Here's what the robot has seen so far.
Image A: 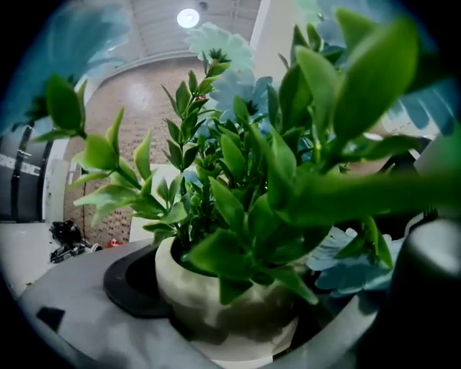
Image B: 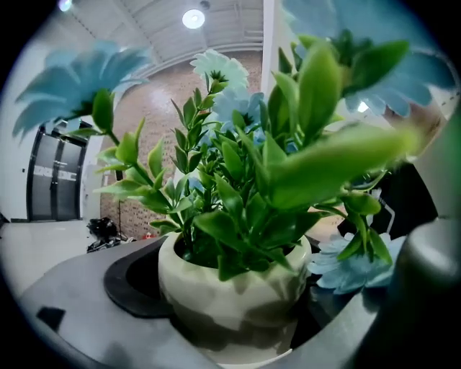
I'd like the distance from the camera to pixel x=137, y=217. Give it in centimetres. 178 centimeters
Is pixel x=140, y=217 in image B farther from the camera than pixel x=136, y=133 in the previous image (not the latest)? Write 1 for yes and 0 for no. 1
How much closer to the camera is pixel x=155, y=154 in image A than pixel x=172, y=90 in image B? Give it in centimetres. 53 centimeters
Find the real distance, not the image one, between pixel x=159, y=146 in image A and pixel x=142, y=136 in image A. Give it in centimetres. 49 centimeters
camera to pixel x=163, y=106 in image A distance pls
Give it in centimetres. 170 centimeters
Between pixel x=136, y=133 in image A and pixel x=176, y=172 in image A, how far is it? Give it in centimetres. 126 centimeters
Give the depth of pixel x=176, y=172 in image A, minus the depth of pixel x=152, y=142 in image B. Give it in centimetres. -44 centimeters
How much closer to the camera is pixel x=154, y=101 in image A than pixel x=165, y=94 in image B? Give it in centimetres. 39 centimeters
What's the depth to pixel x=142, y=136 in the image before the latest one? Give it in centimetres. 155 centimeters
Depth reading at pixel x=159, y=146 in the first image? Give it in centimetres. 157 centimeters
